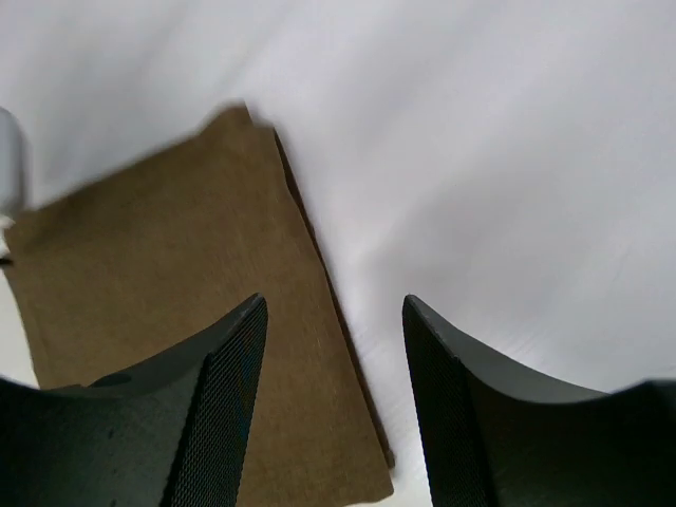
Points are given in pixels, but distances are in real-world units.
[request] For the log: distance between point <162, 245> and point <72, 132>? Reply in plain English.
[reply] In the real scene, point <162, 245> and point <72, 132> are separated by 11.8 cm, point to point.
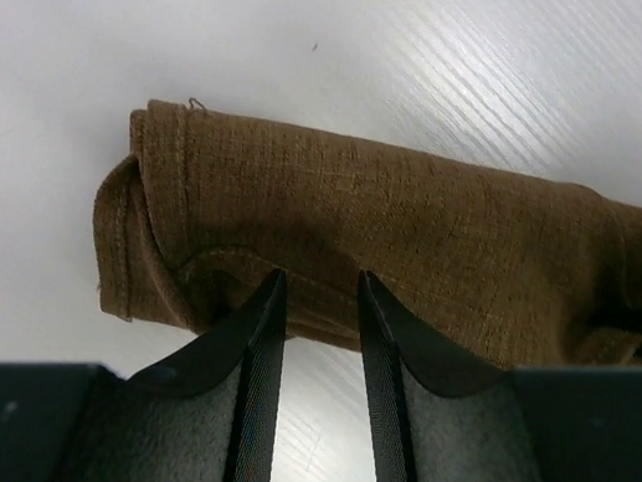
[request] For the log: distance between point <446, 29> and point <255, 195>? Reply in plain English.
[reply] In the real scene, point <446, 29> and point <255, 195> are separated by 9.6 cm, point to point.
